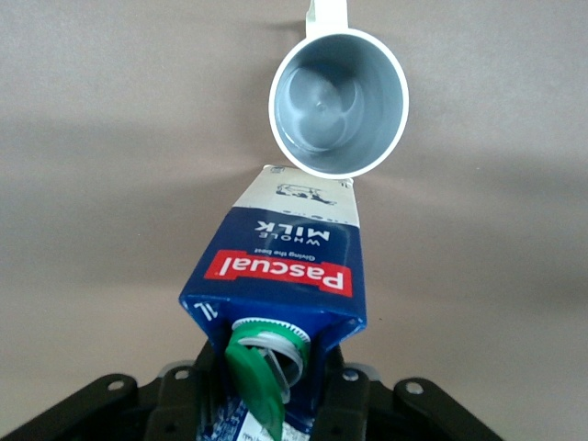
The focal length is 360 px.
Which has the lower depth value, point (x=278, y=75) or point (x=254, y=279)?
Point (x=254, y=279)
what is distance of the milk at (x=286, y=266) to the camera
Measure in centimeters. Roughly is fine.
14 cm
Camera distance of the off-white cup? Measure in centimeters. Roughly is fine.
29 cm
